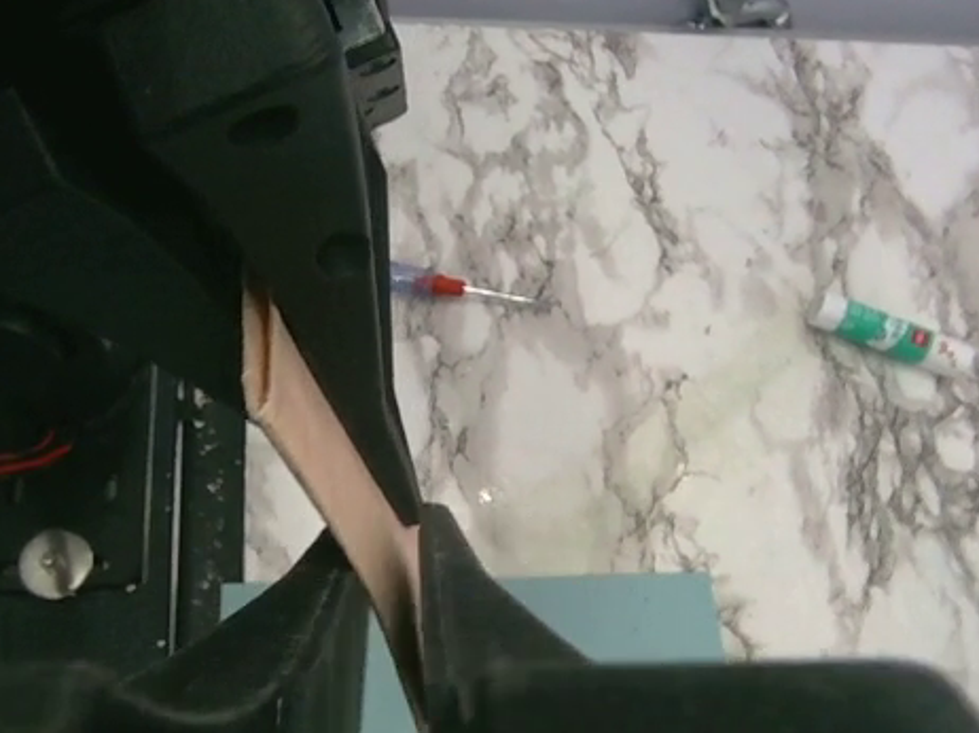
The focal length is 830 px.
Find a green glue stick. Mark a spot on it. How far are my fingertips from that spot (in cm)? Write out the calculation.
Where the fingertips would meet: at (397, 526), depth ≈ 14.9 cm
Green glue stick: at (905, 342), depth ≈ 43.0 cm
Forward = object depth - fingertip depth = 43.0 - 14.9 = 28.1 cm
Right of the fingertips ≈ 25.4 cm
Down from the fingertips ≈ -5.8 cm
Distance = √(forward² + right² + down²) = √(28.1² + 25.4² + (-5.8)²) = 38.3 cm
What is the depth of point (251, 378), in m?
0.109
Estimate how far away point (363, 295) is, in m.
0.125
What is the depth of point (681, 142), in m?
0.492
